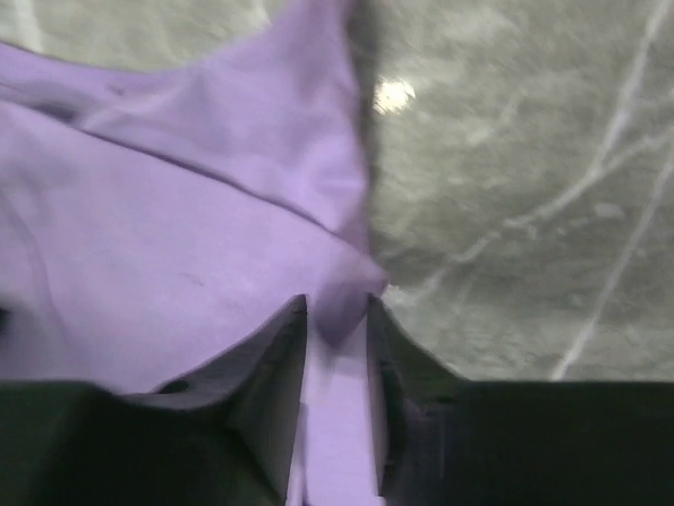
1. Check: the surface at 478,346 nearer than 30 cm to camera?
Yes.
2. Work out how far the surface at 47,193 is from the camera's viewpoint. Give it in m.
From the viewpoint of this photo, the surface at 47,193 is 0.197 m away.
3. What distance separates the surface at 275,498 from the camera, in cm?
From the viewpoint of this photo, the surface at 275,498 is 9.6 cm away.
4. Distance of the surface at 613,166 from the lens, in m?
The surface at 613,166 lies at roughly 0.143 m from the camera.
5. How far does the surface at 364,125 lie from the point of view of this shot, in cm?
In camera coordinates, the surface at 364,125 has a depth of 16.5 cm.
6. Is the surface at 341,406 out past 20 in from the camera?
No.
